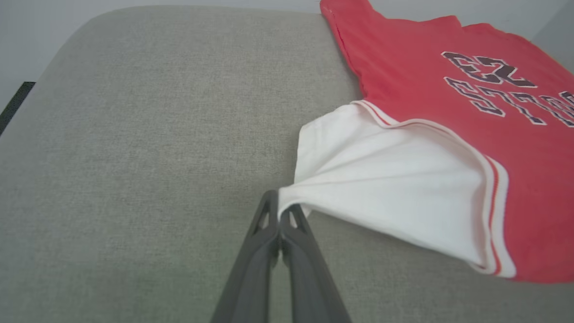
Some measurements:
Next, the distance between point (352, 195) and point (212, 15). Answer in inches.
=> 12.1 in
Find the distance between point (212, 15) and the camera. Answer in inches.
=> 12.2 in
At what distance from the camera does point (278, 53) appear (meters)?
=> 0.267 m
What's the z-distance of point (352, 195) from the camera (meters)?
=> 0.151 m
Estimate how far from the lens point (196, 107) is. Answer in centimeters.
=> 21.7 cm
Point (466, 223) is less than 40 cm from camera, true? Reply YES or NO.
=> YES
